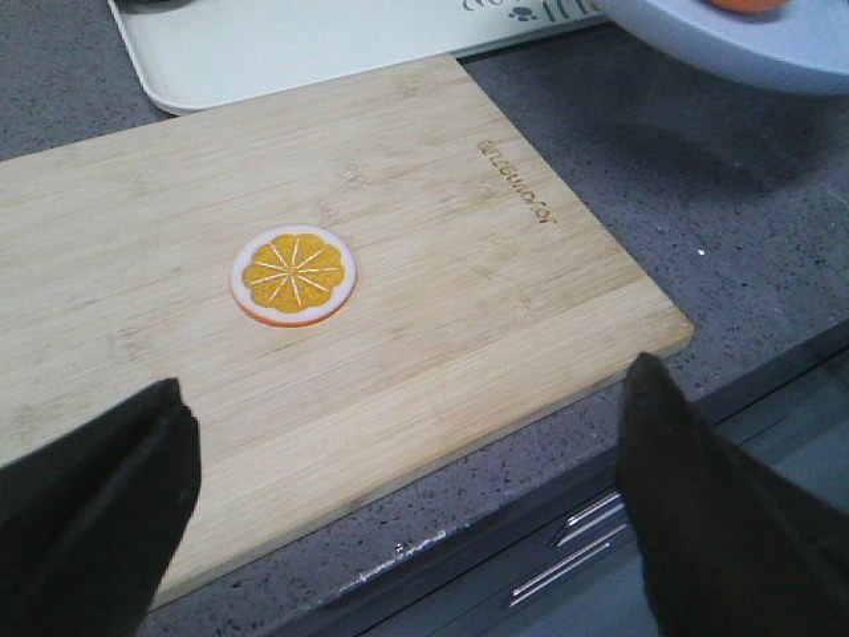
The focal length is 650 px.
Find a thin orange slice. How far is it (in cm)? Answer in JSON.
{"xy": [293, 275], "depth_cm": 30.2}
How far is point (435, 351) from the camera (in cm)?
28.8
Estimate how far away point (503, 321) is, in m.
0.300
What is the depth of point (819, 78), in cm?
28.6
